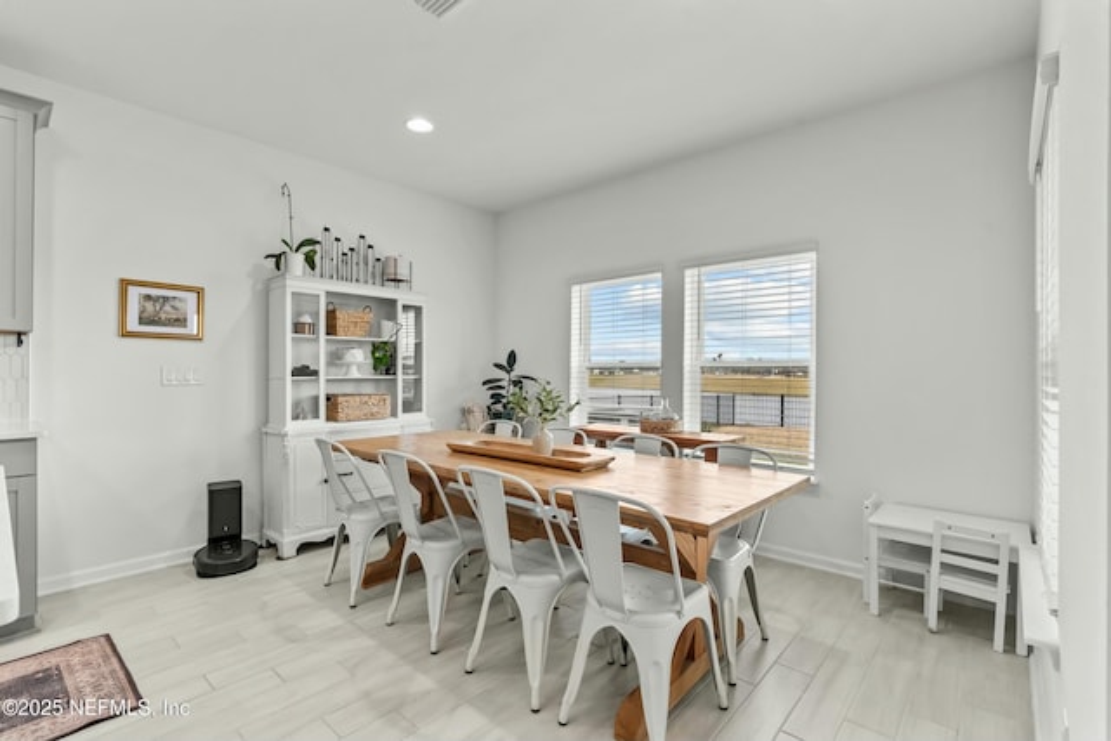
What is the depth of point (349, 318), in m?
4.23
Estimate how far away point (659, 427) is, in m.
3.93
